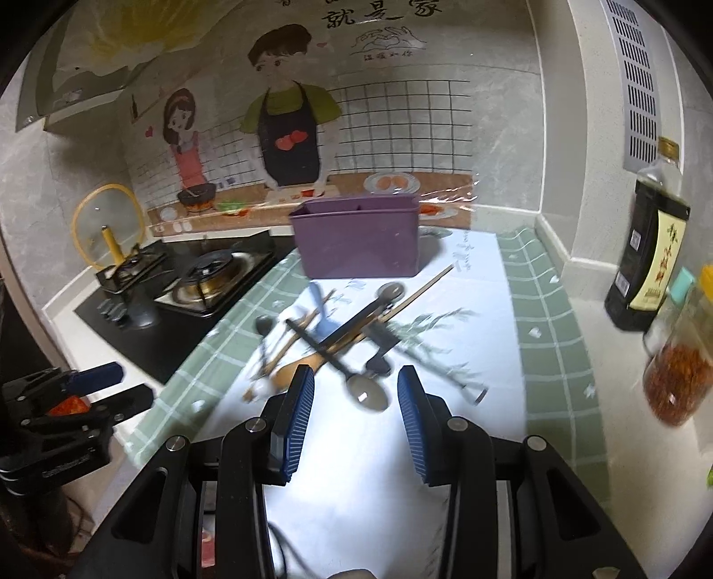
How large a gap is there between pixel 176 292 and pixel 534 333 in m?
0.59

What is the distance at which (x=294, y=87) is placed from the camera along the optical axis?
0.45 meters

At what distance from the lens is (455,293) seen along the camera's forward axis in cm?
35.8

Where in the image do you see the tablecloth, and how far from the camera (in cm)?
(548,339), 25.9 cm

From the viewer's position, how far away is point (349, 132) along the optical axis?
0.49 metres

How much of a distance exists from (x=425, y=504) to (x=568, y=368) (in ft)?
0.65

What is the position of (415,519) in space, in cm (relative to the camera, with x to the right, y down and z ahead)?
(4.3, 15.5, 14.8)

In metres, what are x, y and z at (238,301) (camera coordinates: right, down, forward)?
(-0.172, -0.001, 0.379)

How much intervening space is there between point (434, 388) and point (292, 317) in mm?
207

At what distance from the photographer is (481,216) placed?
489 mm

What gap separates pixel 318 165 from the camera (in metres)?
0.55

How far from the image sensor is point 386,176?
52.2 cm

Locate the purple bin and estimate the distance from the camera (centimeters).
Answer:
(359, 243), 38.0 centimeters

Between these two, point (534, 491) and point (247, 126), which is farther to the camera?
point (247, 126)

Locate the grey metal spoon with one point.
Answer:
(366, 393)

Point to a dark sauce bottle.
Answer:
(649, 250)

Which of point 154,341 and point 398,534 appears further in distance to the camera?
point 154,341

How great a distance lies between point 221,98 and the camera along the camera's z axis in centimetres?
49.6

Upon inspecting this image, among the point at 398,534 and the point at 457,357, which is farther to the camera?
the point at 457,357

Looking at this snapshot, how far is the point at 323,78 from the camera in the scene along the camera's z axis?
421mm

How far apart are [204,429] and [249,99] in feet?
2.22
